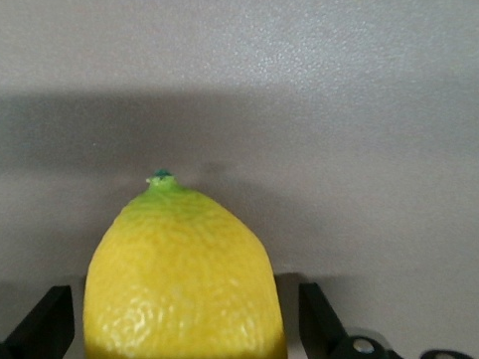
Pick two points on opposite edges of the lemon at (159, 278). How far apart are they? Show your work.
Actual size ≈ 5.4 cm
Opposite edges: (86, 278), (273, 278)
Size in the image = 273 - 86 = 187 px
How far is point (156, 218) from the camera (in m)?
0.108
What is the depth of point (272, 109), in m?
0.140
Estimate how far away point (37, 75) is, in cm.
13.8
